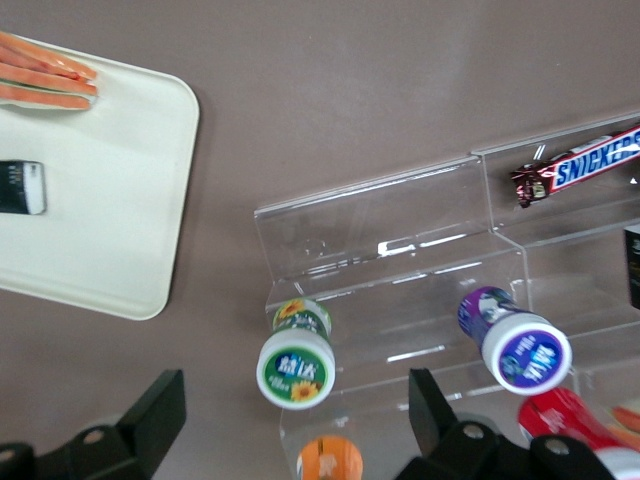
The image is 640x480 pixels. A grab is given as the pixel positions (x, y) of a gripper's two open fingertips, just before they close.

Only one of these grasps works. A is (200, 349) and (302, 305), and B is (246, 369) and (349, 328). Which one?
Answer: B

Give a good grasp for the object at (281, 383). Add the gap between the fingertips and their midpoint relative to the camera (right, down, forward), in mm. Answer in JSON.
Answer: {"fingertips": [[250, 345], [347, 361]], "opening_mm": 76, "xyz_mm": [-20, 87, 295]}

